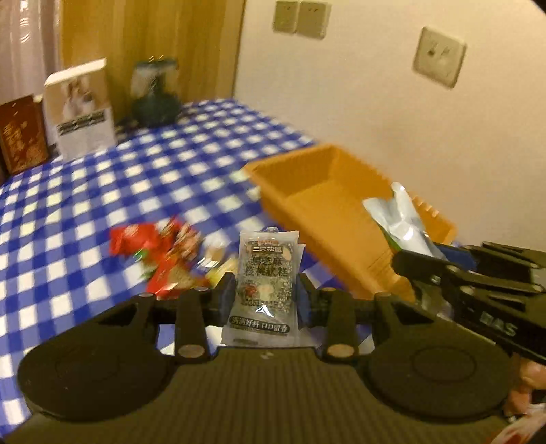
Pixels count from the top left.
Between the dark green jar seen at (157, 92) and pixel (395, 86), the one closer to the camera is pixel (395, 86).
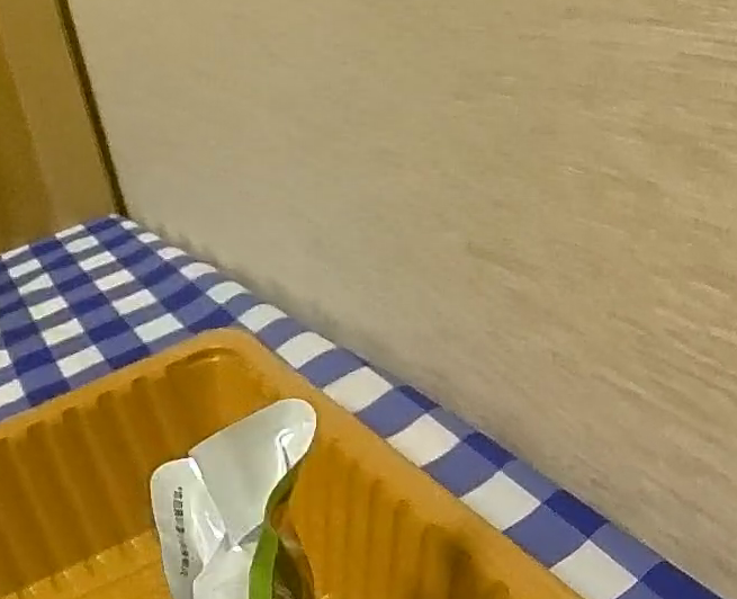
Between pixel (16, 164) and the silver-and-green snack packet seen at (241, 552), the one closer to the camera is the silver-and-green snack packet seen at (241, 552).
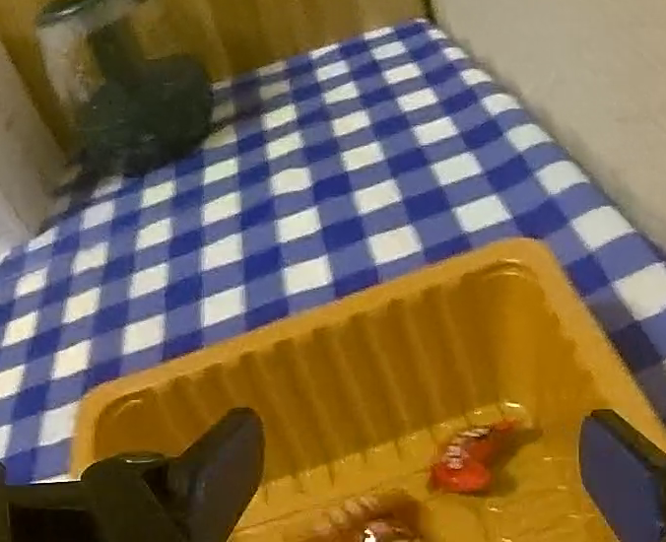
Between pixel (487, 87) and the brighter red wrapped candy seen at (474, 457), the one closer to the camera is the brighter red wrapped candy seen at (474, 457).
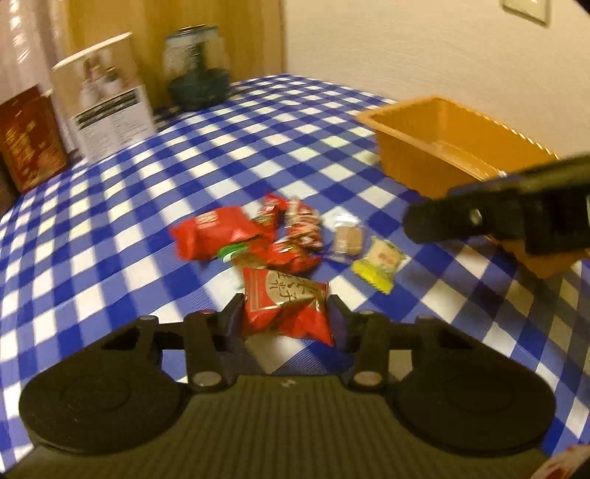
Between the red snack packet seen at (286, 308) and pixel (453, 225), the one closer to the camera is pixel (453, 225).
